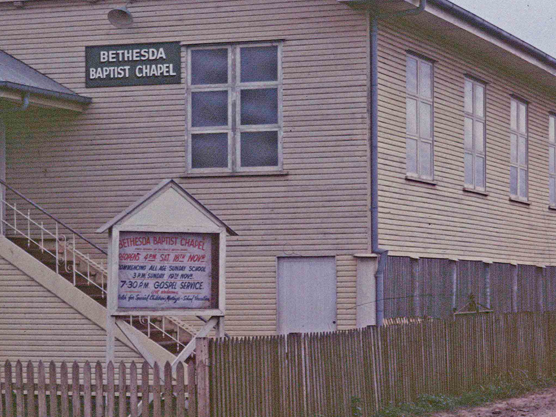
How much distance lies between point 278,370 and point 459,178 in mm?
11788

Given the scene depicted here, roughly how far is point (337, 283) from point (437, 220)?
12.8 ft

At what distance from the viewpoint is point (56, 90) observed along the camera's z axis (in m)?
22.2

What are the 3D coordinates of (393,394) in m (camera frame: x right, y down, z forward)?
(1.64, 2.63, 18.52)

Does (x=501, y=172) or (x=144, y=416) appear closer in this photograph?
(x=144, y=416)

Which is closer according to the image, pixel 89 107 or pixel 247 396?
pixel 247 396

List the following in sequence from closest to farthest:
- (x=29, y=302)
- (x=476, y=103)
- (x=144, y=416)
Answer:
1. (x=144, y=416)
2. (x=29, y=302)
3. (x=476, y=103)

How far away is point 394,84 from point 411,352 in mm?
5471

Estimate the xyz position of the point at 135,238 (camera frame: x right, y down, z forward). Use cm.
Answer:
(-172, 36, 1568)

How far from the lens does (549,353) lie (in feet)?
80.8

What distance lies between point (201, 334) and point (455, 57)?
1217cm

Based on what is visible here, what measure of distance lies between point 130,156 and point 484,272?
873cm

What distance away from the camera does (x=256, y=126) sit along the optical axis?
22308 millimetres

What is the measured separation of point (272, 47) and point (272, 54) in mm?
121

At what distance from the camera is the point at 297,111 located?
22030 mm

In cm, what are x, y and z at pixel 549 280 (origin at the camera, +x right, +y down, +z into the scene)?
(663, 175, 3212)

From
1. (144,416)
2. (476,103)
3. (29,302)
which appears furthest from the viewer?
(476,103)

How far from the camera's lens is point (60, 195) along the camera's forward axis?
23132 millimetres

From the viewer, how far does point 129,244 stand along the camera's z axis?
51.3 feet

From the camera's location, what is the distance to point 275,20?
22102mm

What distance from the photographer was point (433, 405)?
758 inches

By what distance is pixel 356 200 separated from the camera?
71.0 feet

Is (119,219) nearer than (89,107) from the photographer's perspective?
Yes
